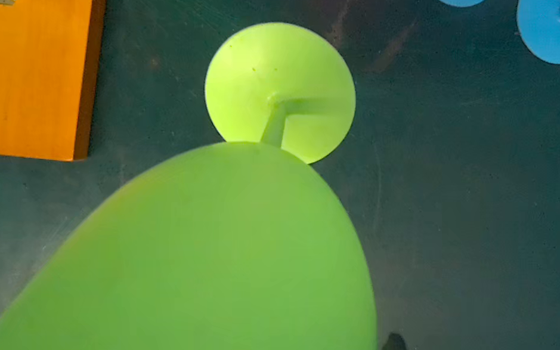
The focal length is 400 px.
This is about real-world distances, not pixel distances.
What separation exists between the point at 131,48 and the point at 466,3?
10.32 inches

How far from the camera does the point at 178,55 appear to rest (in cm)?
32.0

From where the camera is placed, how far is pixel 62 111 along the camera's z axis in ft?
1.020

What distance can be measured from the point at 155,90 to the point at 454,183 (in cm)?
24.2

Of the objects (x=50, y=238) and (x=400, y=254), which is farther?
(x=50, y=238)

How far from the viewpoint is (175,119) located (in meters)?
0.324

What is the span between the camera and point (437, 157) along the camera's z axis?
0.309m

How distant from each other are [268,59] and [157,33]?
0.185 m

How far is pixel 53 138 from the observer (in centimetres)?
31.3

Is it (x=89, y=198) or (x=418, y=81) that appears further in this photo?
(x=89, y=198)

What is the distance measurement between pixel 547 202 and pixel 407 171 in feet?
0.410

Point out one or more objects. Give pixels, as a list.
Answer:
- green wine glass (176, 297)

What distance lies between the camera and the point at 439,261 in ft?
1.038

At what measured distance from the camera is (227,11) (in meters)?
0.313

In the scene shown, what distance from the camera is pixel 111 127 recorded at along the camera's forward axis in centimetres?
32.9

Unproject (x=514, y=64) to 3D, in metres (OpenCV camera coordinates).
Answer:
(0.196, -0.087, 0.297)

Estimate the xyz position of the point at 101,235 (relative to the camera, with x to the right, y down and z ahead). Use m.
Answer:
(-0.029, 0.009, 0.078)
